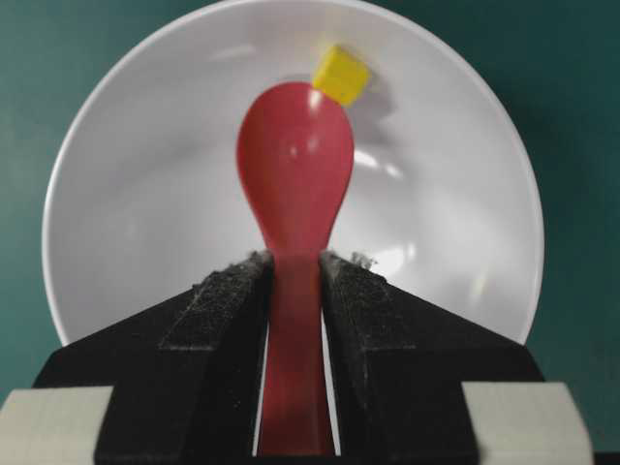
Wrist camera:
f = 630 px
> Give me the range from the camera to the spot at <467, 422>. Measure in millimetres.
75 millimetres
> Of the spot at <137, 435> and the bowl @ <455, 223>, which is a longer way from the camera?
the bowl @ <455, 223>
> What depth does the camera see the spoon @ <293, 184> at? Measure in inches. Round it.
7 inches
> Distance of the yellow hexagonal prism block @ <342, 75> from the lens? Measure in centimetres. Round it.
20 centimetres
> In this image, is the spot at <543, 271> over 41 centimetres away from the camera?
no
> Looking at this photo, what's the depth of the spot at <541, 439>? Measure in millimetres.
68 millimetres
